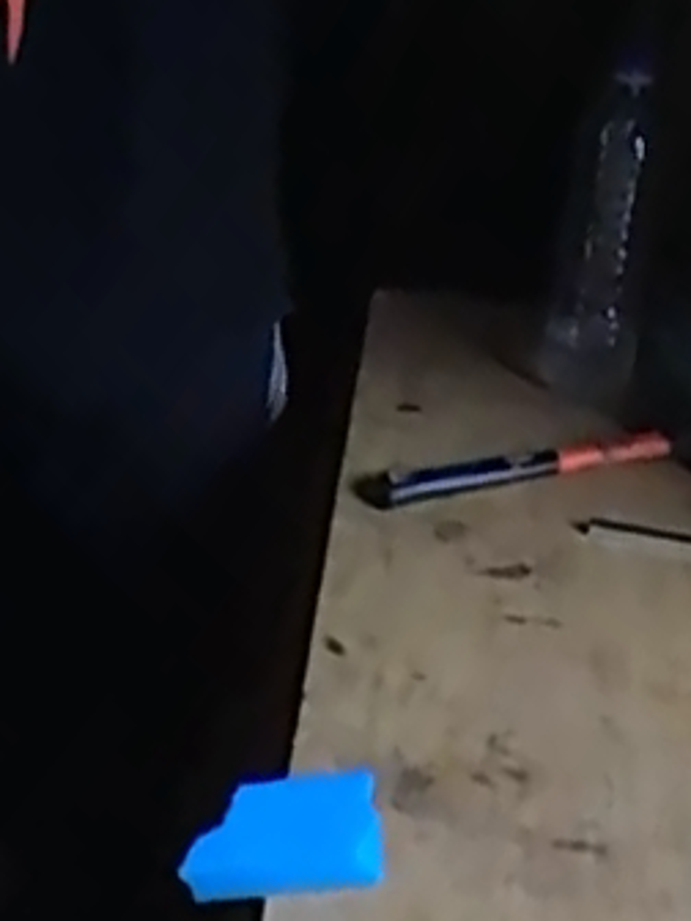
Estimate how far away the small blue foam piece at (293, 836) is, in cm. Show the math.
Edge pixels: (179, 867), (383, 846)
True size ≈ 10.3 cm
Size in the image = √((383 - 179)² + (867 - 846)²) = 205 px
Focal length ≈ 1570 px
Distance from the camera = focal length · true size / size in the image = 1570 · 10.3 / 205 = 78.9 cm
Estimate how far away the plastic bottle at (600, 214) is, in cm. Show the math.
Edge pixels: (647, 64), (580, 400)
True size ≈ 27.1 cm
Size in the image = √((647 - 580)² + (400 - 64)²) = 343 px
Distance from the camera = focal length · true size / size in the image = 1570 · 27.1 / 343 = 124.0 cm
